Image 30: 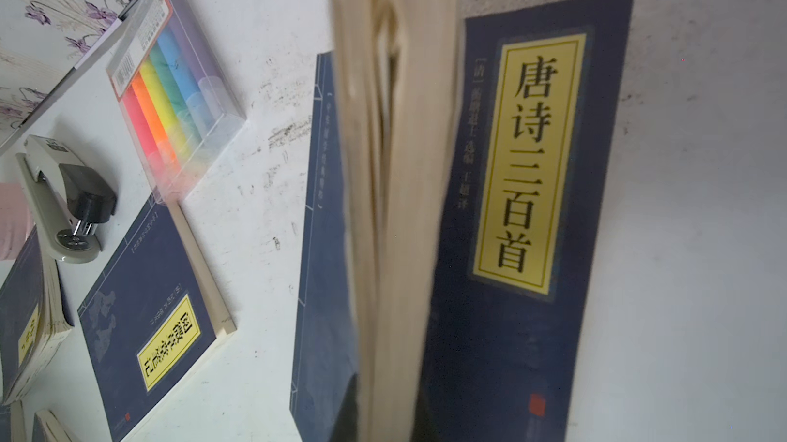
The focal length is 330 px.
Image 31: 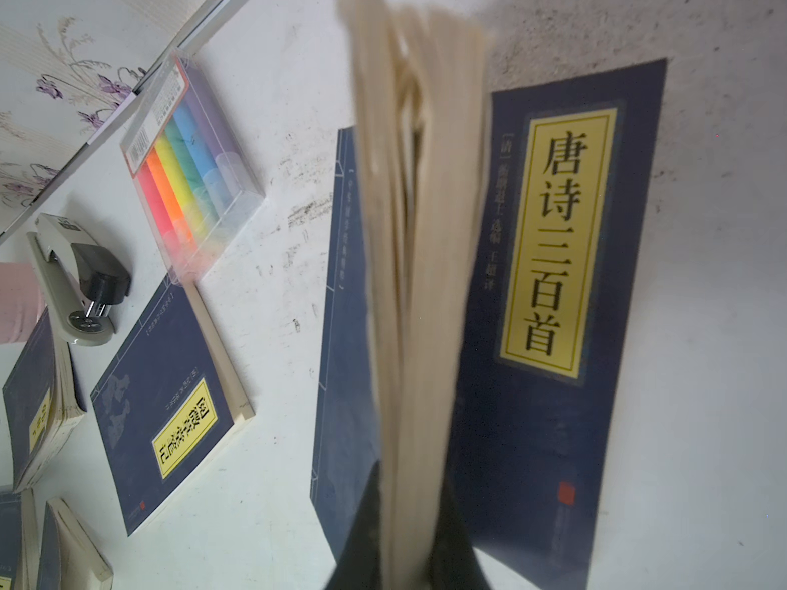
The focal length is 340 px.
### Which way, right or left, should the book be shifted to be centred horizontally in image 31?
Right.

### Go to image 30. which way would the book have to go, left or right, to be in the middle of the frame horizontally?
Right.

